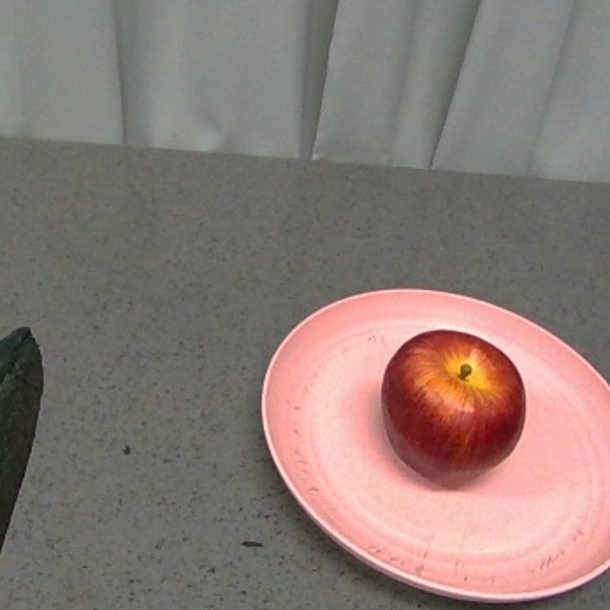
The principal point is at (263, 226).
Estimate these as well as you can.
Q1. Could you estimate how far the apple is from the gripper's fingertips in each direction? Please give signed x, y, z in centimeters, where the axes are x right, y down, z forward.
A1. 9.1, 7.0, 27.1

